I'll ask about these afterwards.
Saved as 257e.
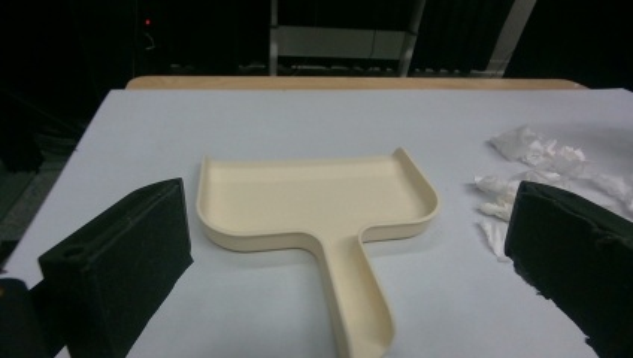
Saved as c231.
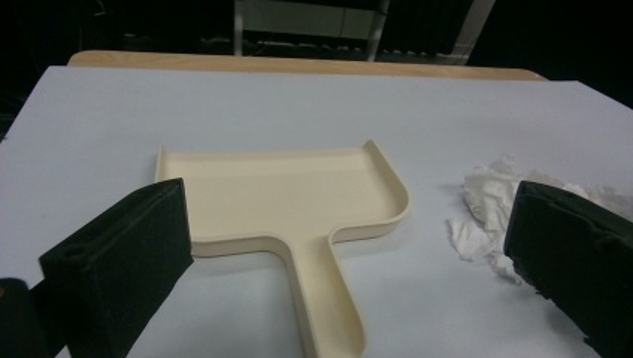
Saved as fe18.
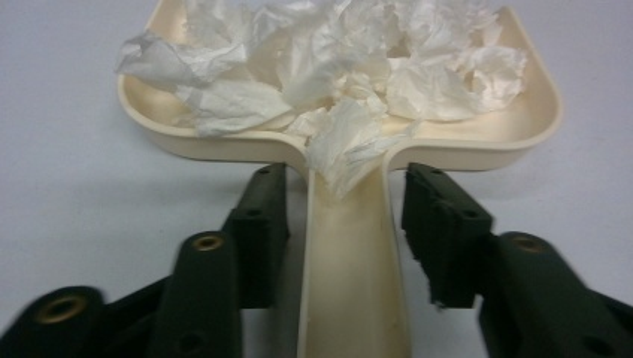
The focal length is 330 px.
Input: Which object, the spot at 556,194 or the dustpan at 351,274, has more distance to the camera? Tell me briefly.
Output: The spot at 556,194.
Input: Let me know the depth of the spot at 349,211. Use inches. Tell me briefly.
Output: Looks like 4.0 in.
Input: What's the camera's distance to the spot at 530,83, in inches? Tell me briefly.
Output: Estimated at 5.0 in.
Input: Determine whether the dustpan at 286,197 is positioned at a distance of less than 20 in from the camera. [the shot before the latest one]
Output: Yes
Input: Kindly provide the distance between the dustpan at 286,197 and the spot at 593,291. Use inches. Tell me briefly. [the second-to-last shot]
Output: My estimate is 7.5 in.
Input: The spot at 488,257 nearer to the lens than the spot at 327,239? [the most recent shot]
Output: Yes
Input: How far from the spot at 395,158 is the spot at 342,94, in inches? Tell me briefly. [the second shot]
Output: Approximately 4.9 in.
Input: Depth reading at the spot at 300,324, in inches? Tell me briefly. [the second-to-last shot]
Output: The spot at 300,324 sits about 6.6 in away.
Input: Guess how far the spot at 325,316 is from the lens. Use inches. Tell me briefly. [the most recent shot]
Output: Its depth is about 3.3 in.
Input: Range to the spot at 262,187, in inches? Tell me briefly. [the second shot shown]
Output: 9.6 in or so.
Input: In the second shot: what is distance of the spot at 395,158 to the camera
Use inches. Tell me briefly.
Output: I'd estimate 11.9 in.
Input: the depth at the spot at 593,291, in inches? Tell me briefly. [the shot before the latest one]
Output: The spot at 593,291 sits about 2.7 in away.
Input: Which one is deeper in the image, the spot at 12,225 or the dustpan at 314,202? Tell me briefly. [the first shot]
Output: The spot at 12,225 is further.
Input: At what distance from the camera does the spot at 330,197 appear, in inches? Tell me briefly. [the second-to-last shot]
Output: I'd say 9.7 in.
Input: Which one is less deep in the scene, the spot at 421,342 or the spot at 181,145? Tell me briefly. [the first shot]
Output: The spot at 421,342 sits closer.
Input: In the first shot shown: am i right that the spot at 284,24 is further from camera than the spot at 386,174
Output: Yes
